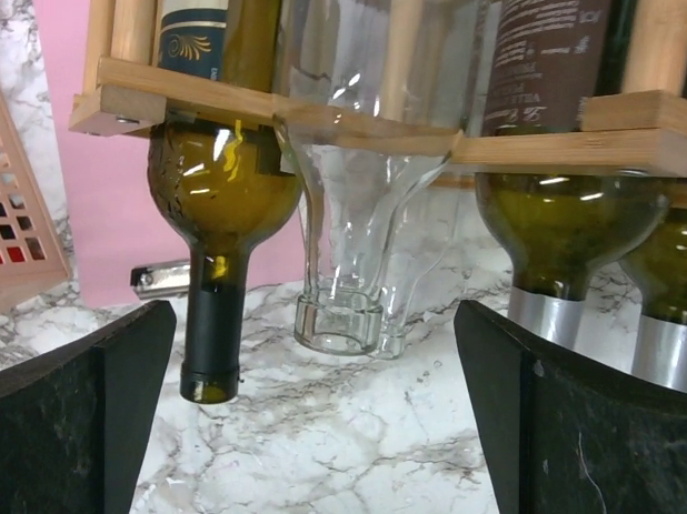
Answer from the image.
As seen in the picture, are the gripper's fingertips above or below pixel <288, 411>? The gripper's fingertips appear above pixel <288, 411> in the picture.
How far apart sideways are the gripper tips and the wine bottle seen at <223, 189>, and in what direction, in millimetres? 42 millimetres left or so.
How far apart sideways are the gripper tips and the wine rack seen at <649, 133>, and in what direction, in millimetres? 80 millimetres right or so.
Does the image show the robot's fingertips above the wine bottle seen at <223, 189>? No.
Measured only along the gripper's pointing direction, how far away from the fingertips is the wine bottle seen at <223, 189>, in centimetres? 7.3 centimetres.
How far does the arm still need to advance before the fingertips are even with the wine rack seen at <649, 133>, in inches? Roughly 0.5 inches.
